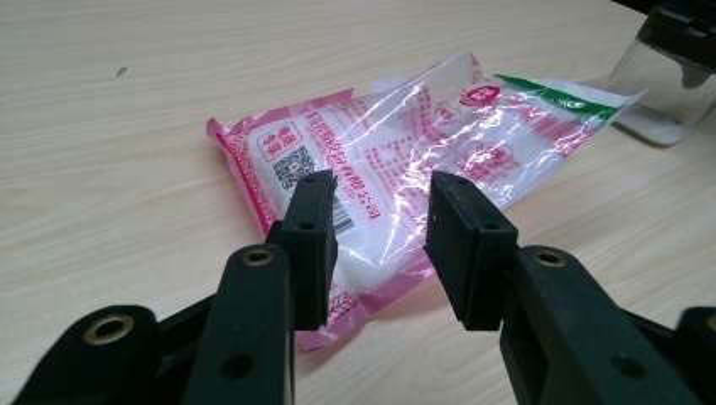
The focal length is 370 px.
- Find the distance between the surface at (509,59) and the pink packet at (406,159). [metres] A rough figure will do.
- About 0.26 metres.
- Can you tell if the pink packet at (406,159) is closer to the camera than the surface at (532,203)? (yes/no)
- Yes
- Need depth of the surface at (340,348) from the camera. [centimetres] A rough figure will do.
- About 16 centimetres from the camera.
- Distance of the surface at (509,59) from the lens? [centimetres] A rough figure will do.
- Close to 39 centimetres.
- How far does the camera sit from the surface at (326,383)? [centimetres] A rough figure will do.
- I'd say 15 centimetres.
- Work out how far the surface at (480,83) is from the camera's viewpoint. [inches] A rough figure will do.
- 10 inches or so.
